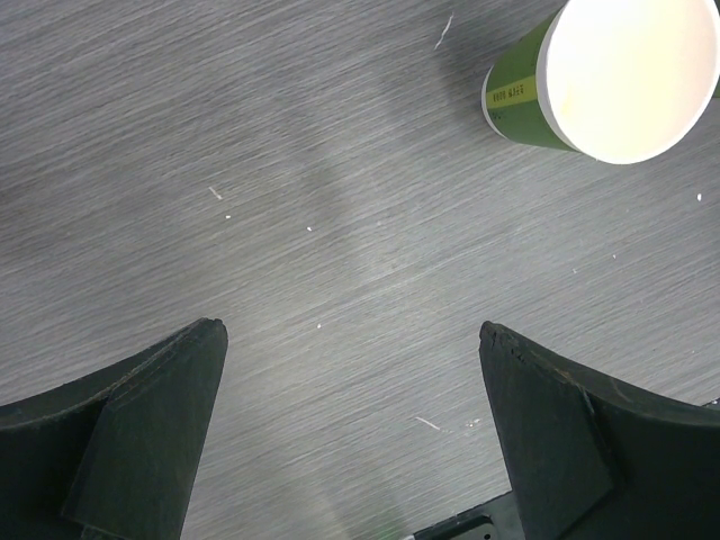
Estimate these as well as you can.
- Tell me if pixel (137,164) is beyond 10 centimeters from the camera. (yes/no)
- Yes
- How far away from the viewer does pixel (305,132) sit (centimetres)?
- 29.4 centimeters
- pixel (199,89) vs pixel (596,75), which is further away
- Pixel (199,89)
